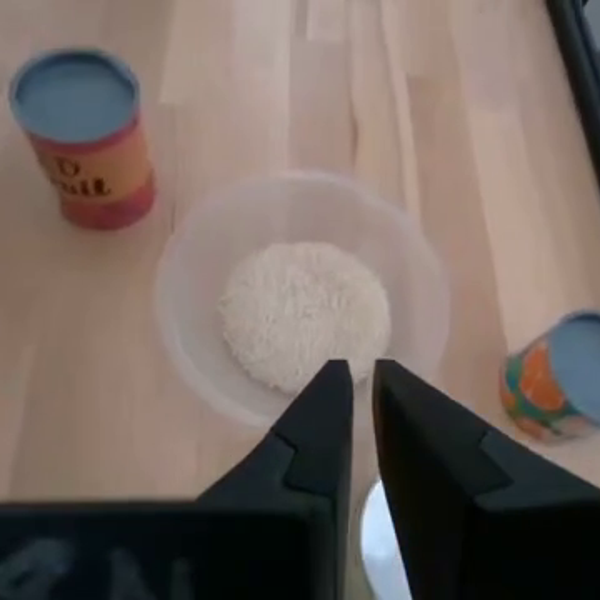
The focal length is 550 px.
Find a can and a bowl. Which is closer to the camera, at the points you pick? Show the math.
Can: pixel (75, 90), depth: about 28.5 cm
Bowl: pixel (294, 207), depth: about 34.2 cm
Compare the depths: 28.5 < 34.2
Closer: can
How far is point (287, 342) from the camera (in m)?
0.317
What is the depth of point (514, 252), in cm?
37.9
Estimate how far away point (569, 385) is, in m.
0.282
